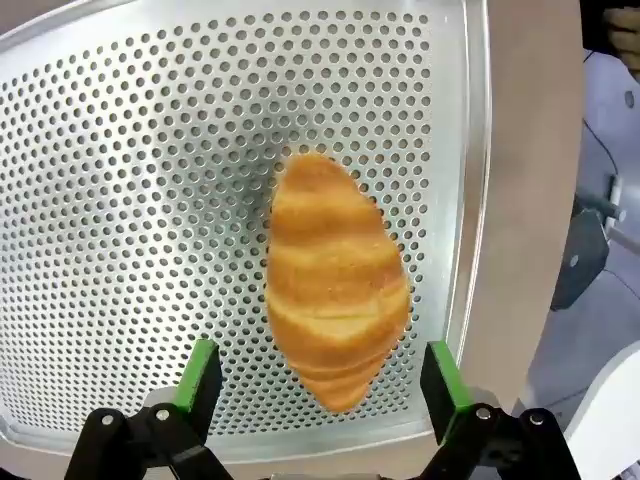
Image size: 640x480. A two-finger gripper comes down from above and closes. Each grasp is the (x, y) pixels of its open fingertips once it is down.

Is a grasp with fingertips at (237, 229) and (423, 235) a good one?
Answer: Yes

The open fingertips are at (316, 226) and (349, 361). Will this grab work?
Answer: No

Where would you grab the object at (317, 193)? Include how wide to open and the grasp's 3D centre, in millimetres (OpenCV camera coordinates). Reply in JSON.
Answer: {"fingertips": [[241, 301], [417, 305]], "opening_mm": 90, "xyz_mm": [6, 28, 176]}

